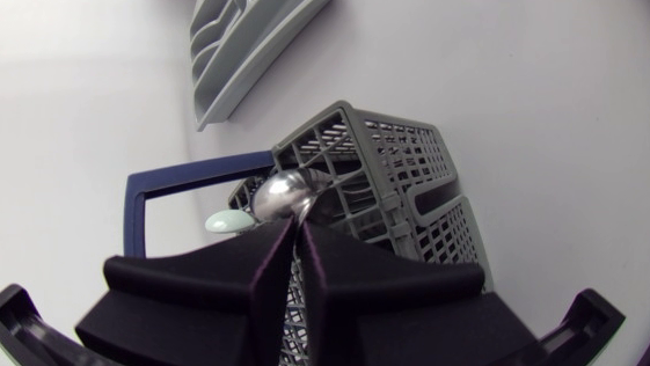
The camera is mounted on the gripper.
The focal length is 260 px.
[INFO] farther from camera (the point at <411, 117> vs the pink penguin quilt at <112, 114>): not in the image
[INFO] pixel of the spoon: <282, 195>
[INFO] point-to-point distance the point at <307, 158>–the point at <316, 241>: 3 inches
